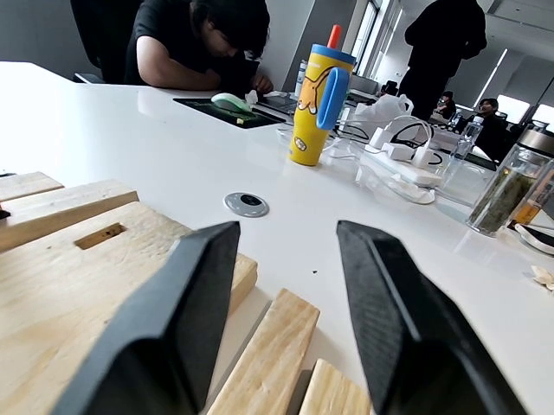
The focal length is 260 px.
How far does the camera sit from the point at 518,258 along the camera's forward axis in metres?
0.42

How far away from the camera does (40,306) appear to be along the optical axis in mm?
145

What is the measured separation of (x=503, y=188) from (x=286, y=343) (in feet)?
1.59

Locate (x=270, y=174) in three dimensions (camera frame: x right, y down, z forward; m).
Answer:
(-0.018, -0.081, 0.458)

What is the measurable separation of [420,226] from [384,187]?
0.15 m

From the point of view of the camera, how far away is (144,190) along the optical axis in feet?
1.04

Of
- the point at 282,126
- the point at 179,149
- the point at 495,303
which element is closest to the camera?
the point at 495,303

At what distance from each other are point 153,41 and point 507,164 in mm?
957

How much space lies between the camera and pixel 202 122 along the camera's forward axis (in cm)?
62.6

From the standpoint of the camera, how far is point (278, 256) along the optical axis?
10.72 inches

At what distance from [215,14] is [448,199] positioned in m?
0.92

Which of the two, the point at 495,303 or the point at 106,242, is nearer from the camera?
the point at 106,242

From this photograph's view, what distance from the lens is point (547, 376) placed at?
221mm

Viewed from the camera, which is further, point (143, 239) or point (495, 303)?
point (495, 303)

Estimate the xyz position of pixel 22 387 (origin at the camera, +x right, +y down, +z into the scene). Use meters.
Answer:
(-0.113, 0.074, 0.112)

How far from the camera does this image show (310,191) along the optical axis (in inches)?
17.30

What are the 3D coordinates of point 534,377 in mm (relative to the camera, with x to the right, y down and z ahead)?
(216, 134, 217)

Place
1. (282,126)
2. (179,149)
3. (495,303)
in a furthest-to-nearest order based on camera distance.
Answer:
(282,126), (179,149), (495,303)

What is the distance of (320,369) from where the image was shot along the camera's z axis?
157 millimetres

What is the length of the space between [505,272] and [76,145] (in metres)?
0.63

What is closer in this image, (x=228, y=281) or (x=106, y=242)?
(x=228, y=281)

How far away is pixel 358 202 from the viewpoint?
0.45m

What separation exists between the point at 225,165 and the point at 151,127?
0.633 feet
